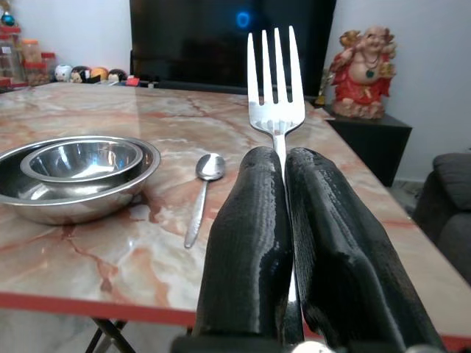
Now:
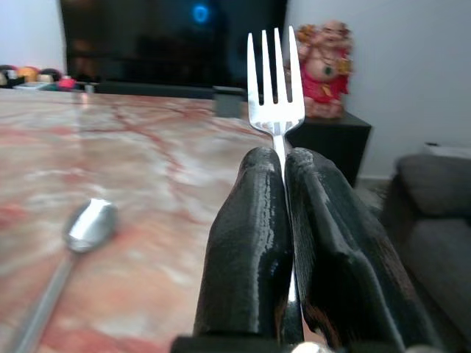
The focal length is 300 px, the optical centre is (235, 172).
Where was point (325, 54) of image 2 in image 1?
[368, 58]
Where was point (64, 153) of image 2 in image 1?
[168, 131]
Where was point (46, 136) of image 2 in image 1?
[149, 119]
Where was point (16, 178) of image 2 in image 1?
[145, 144]
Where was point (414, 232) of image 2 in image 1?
[448, 226]
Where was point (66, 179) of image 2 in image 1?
[178, 147]
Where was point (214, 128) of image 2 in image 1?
hidden
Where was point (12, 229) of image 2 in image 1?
[160, 171]
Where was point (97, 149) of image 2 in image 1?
[190, 129]
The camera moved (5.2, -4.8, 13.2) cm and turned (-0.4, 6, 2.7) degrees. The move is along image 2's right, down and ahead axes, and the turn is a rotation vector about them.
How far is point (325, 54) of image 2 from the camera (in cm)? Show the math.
In image 1: (368, 58)
Lens distortion: small
With the camera's turn undone = (368, 58) rotated by (0.4, -6, -2.7) degrees = (327, 55)
Parallax in x = 327 − 325 = 2 px, too small to triangulate
Depth ≈ 139.0 cm
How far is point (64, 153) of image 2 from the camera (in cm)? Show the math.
In image 1: (168, 131)
Lens distortion: small
With the camera's turn undone = (168, 131) rotated by (0.4, -6, -2.7) degrees = (132, 132)
Parallax in x = 132 − 64 = 68 px
Pixels from centre = 132 − 235 = -103 px
Depth = (focal length × move right − pixels from centre × move ahead) ÷ parallax = (300 × 5.2 − (-103) × 13.2) ÷ 68 = (1560 − (-1359.6)) ÷ 68 = 2919.6 ÷ 68 = 42.9 cm
